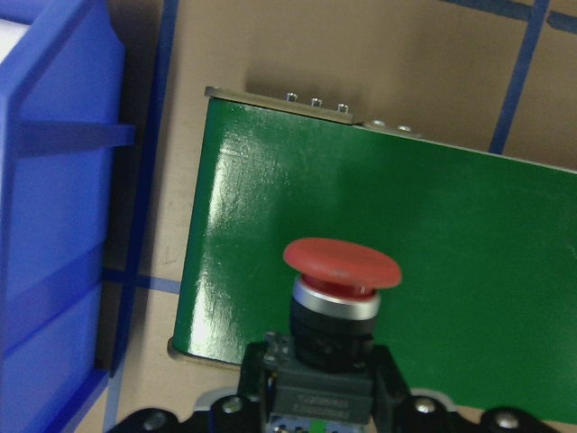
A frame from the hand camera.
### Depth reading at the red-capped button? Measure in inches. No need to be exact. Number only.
6

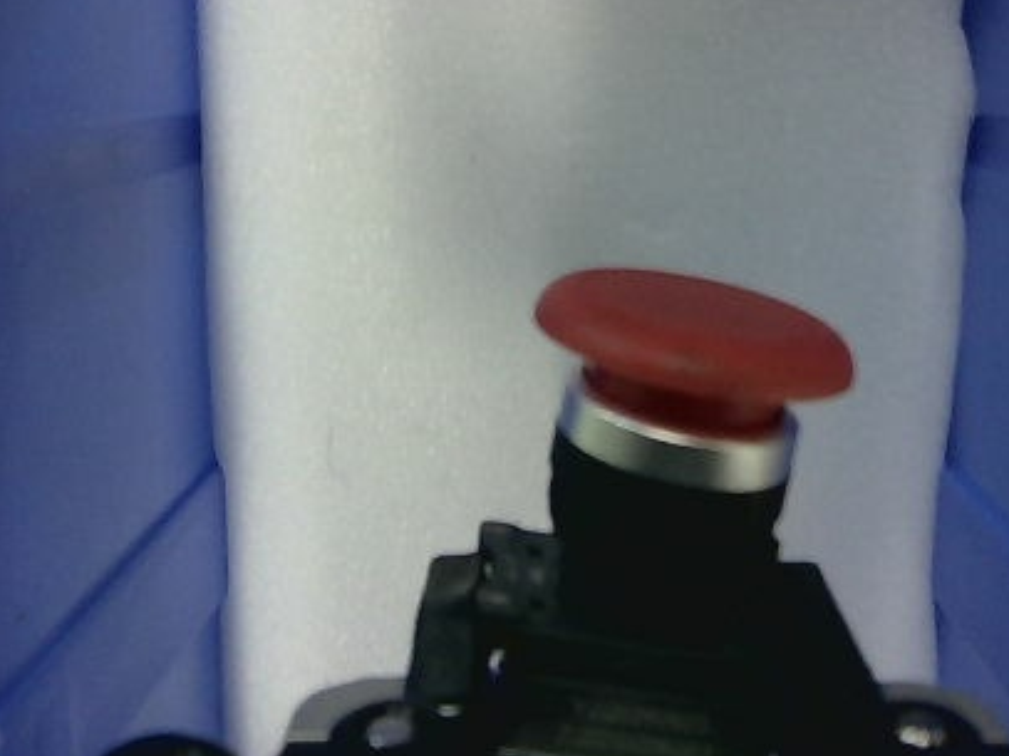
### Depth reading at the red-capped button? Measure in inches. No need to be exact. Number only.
6

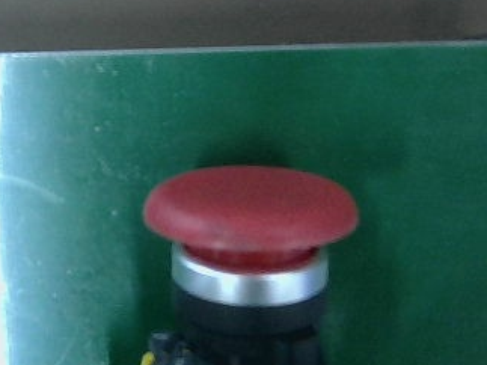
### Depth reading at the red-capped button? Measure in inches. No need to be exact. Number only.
5

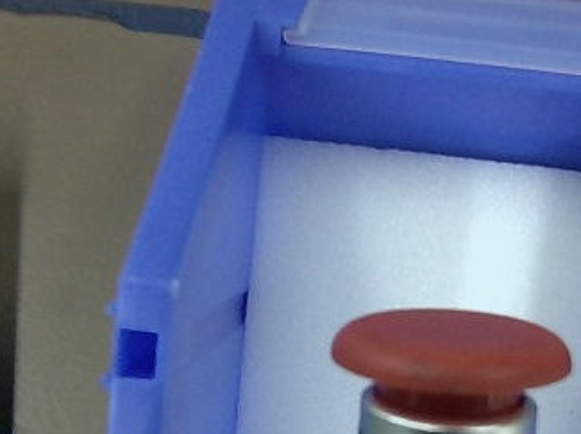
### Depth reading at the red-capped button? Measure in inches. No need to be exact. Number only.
5

